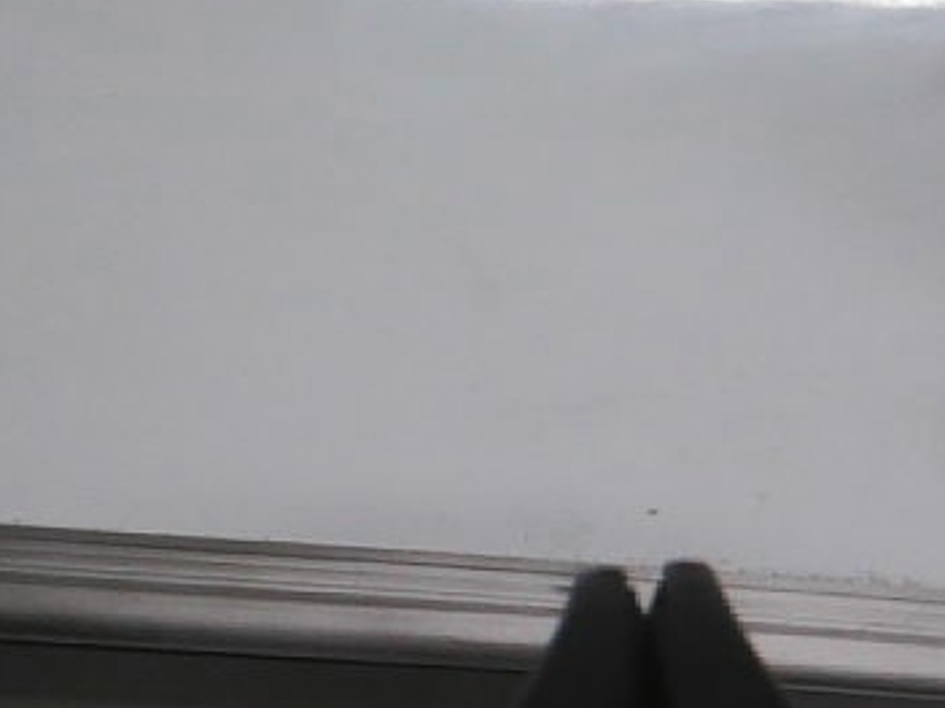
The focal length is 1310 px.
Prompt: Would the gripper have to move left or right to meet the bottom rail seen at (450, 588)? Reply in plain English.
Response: To line up with the bottom rail seen at (450, 588), the gripper must shift left.

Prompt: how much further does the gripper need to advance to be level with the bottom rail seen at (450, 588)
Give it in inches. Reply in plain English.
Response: The approach-axis offset between the TCP and the bottom rail seen at (450, 588) is 5.1in.

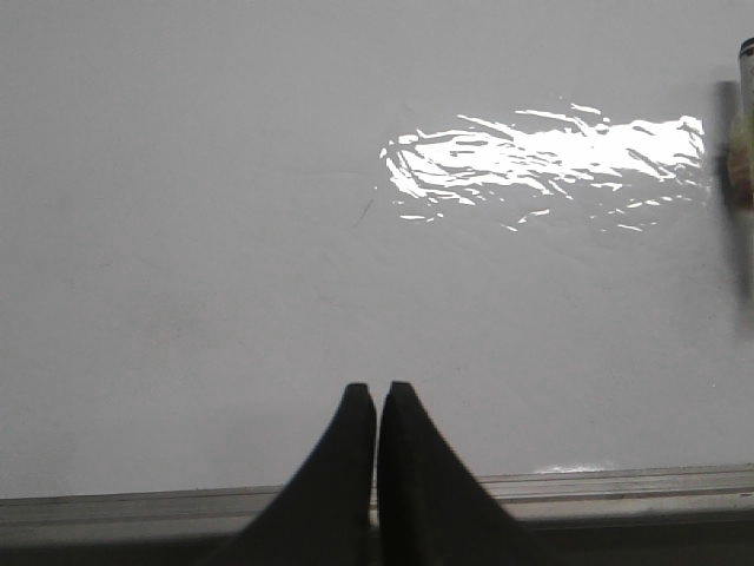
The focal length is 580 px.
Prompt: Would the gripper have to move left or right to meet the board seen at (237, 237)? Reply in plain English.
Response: To line up with the board seen at (237, 237), the gripper must shift left.

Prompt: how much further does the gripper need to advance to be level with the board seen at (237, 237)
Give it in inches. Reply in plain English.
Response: The approach-axis offset between the TCP and the board seen at (237, 237) is 6.8in.

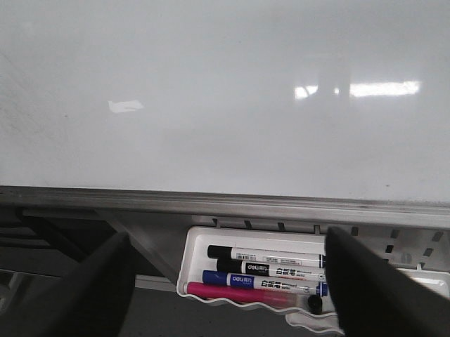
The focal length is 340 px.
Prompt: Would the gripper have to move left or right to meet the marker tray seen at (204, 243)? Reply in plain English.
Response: To line up with the marker tray seen at (204, 243), the gripper must shift left.

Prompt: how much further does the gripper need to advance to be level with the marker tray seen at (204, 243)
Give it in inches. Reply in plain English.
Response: The approach-axis offset between the TCP and the marker tray seen at (204, 243) is 11.2in.

